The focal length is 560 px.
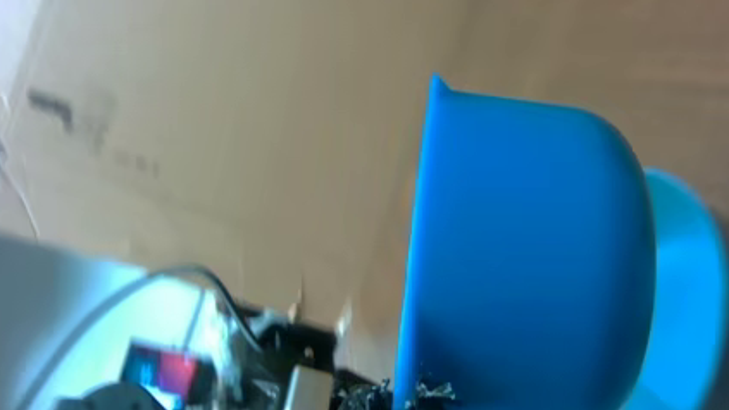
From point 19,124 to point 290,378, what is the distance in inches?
30.87

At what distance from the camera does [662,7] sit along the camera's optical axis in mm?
493

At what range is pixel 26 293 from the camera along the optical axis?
2.811 meters

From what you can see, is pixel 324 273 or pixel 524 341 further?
pixel 324 273

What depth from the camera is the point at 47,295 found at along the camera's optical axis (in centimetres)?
282.8

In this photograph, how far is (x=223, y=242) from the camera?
103.8cm

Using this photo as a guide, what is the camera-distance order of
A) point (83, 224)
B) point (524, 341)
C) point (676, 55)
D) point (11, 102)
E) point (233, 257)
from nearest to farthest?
point (524, 341) < point (676, 55) < point (11, 102) < point (83, 224) < point (233, 257)

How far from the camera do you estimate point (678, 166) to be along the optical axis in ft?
1.336

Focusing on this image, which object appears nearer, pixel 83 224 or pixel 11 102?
pixel 11 102

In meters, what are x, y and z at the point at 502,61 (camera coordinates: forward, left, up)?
(0.822, -0.207, 0.214)

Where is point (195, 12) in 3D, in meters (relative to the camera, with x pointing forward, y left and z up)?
(0.913, 0.266, 0.306)

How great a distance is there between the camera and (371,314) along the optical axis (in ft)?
3.291

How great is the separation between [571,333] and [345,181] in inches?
38.07

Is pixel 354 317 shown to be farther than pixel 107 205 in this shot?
Yes

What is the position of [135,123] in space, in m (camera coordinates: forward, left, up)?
(0.941, 0.371, 0.133)

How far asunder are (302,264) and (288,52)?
1.300 feet

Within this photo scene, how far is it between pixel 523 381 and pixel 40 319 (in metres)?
3.230

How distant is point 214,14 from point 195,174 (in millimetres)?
268

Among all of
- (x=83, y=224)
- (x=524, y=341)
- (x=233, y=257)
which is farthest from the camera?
(x=233, y=257)

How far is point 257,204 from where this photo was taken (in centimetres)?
103.2

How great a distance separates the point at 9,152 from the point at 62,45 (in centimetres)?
18.7

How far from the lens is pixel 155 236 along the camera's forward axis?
3.297 ft

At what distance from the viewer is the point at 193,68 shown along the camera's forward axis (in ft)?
3.074
